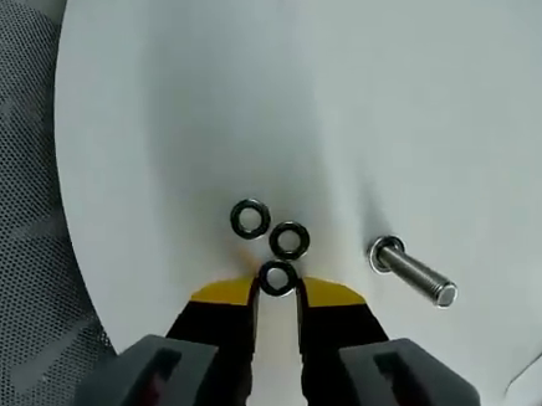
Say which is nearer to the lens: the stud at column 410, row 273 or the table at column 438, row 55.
stud
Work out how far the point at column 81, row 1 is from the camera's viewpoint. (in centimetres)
11.7
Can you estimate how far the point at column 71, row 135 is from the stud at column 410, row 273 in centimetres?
19.5
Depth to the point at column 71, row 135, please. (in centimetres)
12.7
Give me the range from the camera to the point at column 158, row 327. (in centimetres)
13.7
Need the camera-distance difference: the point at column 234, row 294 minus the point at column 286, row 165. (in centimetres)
-3.2
